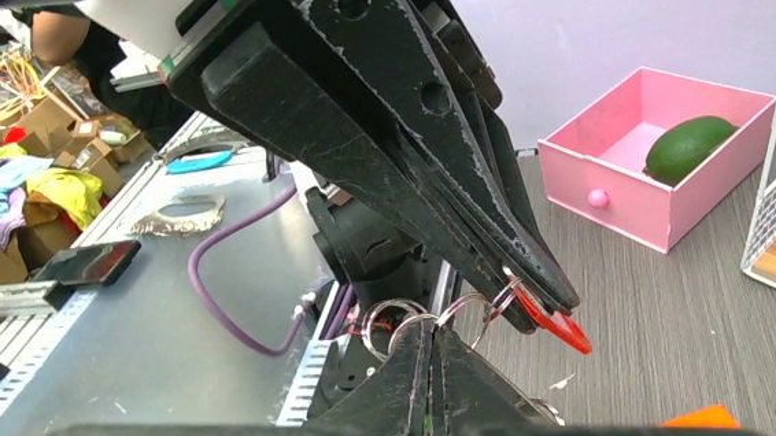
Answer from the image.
The pink box at column 645, row 110 has a width of 0.18 metres.
Given the green fruit at column 687, row 144 and the pink box at column 645, row 110, the farther one from the lens is the pink box.
